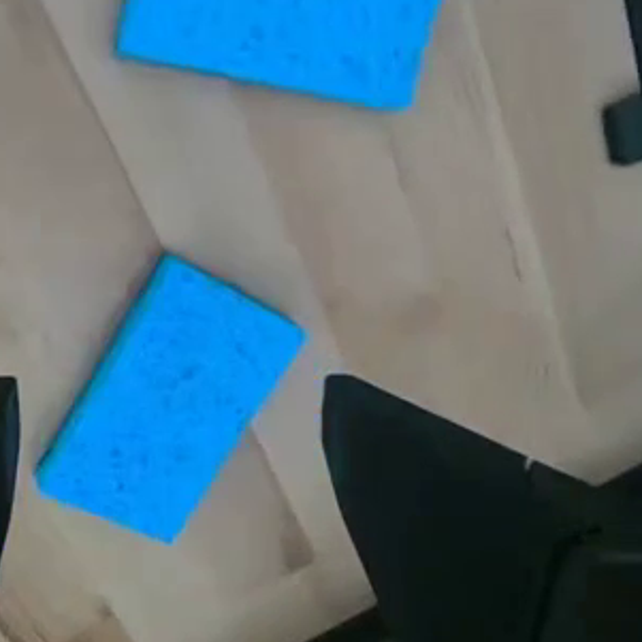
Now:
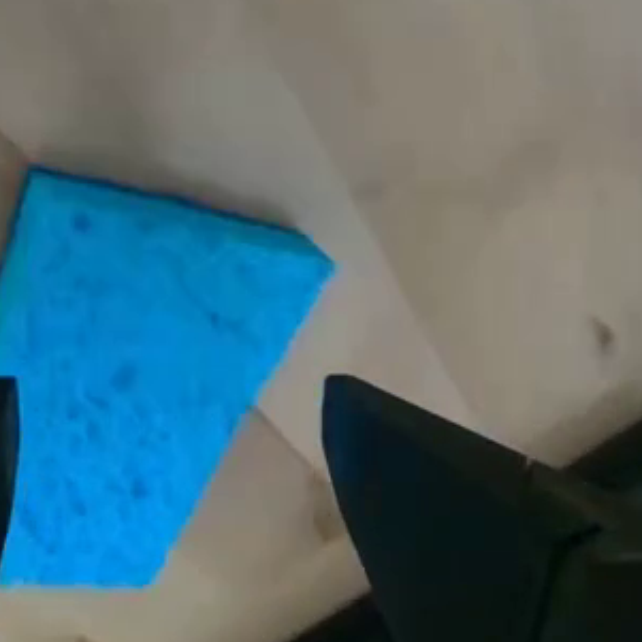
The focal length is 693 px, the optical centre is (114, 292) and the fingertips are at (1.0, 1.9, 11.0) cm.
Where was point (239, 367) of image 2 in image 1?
[249, 387]
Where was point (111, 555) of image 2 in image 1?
[154, 504]
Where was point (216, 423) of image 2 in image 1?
[232, 420]
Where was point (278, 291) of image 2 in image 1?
[276, 341]
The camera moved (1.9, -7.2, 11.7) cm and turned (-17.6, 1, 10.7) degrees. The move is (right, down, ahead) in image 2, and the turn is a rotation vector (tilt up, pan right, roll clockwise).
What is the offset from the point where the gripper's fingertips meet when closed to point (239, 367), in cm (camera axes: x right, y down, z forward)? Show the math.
In image 1: (249, 387)
Lens distortion: small
Corrected for the turn = (249, 387) rotated by (17.6, -1, -10.7) degrees = (233, 148)
Disparity in y = 148 - 367 = -219 px
Pixels from centre = 148 - 292 = -144 px
Depth = (focal length * move down - pixels from centre * move ahead) / disparity = (693 * (-7.2) - (-144) * 11.7) / (-219) = (-4989.6 - (-1684.8)) / (-219) = -3304.8 / (-219) = 15.1 cm
Right of the camera = (x - centre x) * depth / focal length = (239 - 114) * 15.1 / 693 = 2.7 cm
Down from the camera = (y - centre y) * depth / focal length = (367 - 292) * 15.1 / 693 = 1.6 cm
From the fingertips = (right, down, depth) - fingertips = (2.7, 1.6, 15.1) - (1.0, 1.9, 11.0) = (1.7, -0.3, 4.1) cm
Between the fingers? no
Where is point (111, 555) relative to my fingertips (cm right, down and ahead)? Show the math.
In image 1: (154, 504)
Lens distortion: small
Corrected for the turn = (154, 504) rotated by (17.6, -1, -10.7) degrees = (158, 277)
Disparity in y = 277 - 555 = -278 px
Pixels from centre = 277 - 292 = -15 px
Depth = (focal length * move down - pixels from centre * move ahead) / disparity = (693 * (-7.2) - (-15) * 11.7) / (-278) = (-4989.6 - (-175.5)) / (-278) = -4814.1 / (-278) = 17.3 cm
Right of the camera = (x - centre x) * depth / focal length = (111 - 114) * 17.3 / 693 = -0.1 cm
Down from the camera = (y - centre y) * depth / focal length = (555 - 292) * 17.3 / 693 = 6.6 cm
From the fingertips = (right, down, depth) - fingertips = (-0.1, 6.6, 17.3) - (1.0, 1.9, 11.0) = (-1.1, 4.7, 6.3) cm
Between the fingers? no
